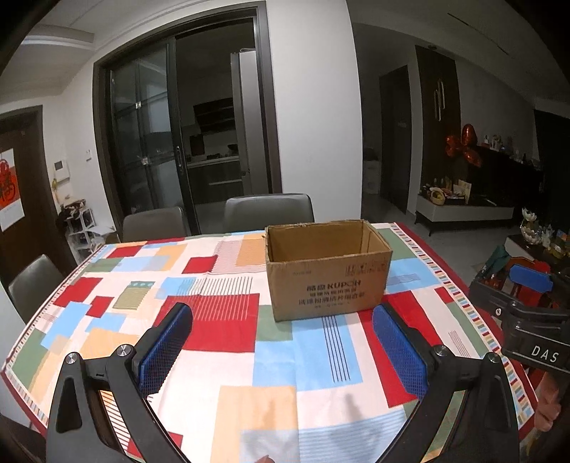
How far does the spot at pixel x=371, y=196 lie from the point of view of this shot?
The distance between the lens and the spot at pixel x=371, y=196 is 135.8 inches.
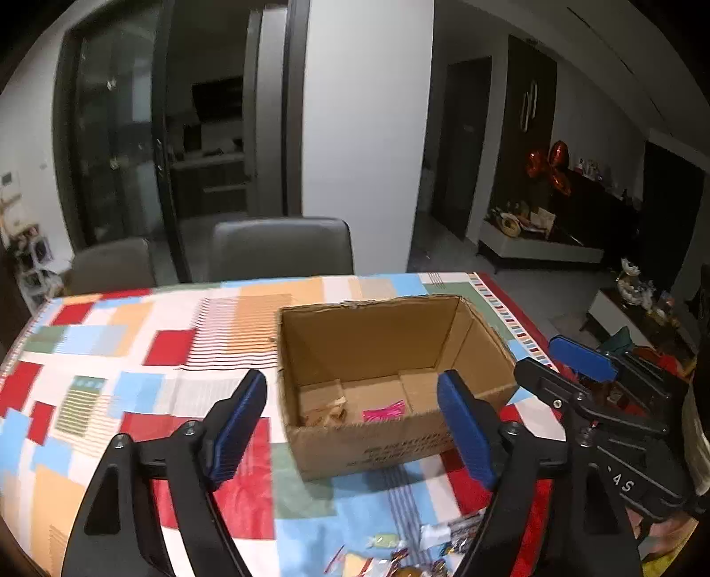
How far does the spot at pixel x=538, y=488 lie from the point of view of this shot?
The distance between the lens and the spot at pixel x=538, y=488 is 9.6 inches.
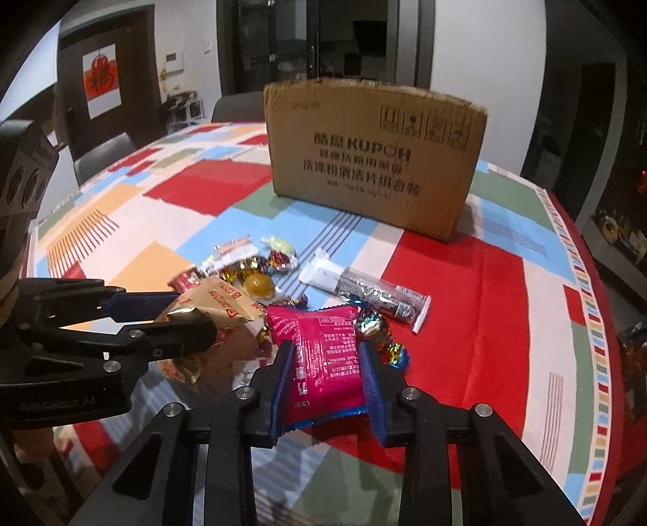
How far does the spot at pixel x=383, y=264 lie from the point of view of this shot?
The distance between the lens and the spot at pixel x=383, y=264 is 9.2 inches.
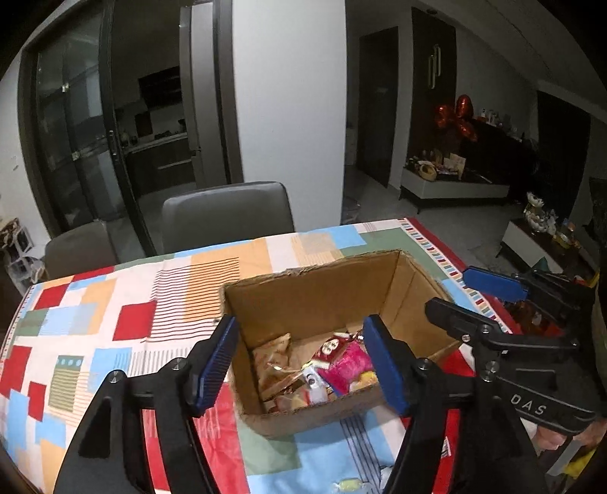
How far does the spot at pixel x=327, y=307 lie from the point of view of this shot?
The distance between the lens and the spot at pixel x=327, y=307 is 12.3 inches.
